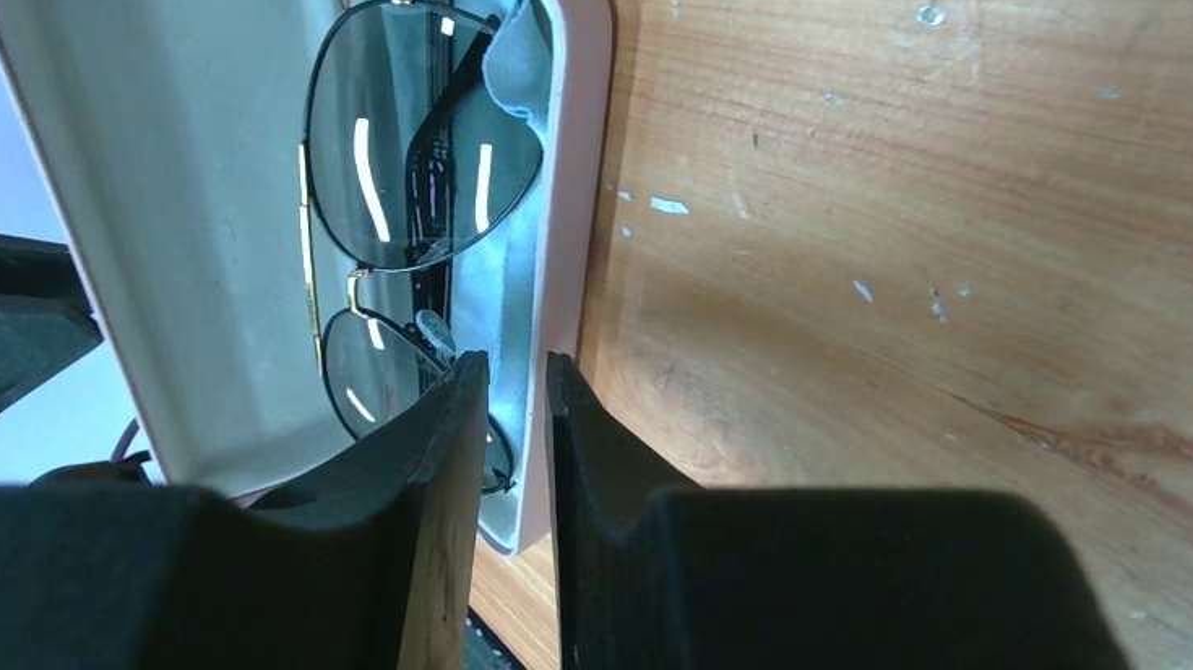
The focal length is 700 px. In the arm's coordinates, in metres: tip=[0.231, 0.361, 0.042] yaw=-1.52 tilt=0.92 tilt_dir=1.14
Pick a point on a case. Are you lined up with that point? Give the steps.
Case: pixel (161, 8)
Going straight down, the gripper lands at: (590, 332)
Offset right in the picture ≈ -0.076 m
Offset up in the picture ≈ 0.068 m
Picture right, in the arm's axes = (cos(yaw), sin(yaw)) = (cos(-1.52), sin(-1.52)) = (0.051, -0.999)
Picture up, in the arm's axes = (-sin(yaw), cos(yaw)) = (0.999, 0.051)
Move = offset right · picture right + offset up · picture up = -0.076 · (0.051, -0.999) + 0.068 · (0.999, 0.051) = (0.064, 0.079) m
New position = tip + move = (0.231, 0.361) + (0.064, 0.079) = (0.295, 0.440) m
Distance to move = √(0.064² + 0.079²) = 0.102 m
Lined up (within 0.02 m)? 0.102 ≥ 0.02, so no
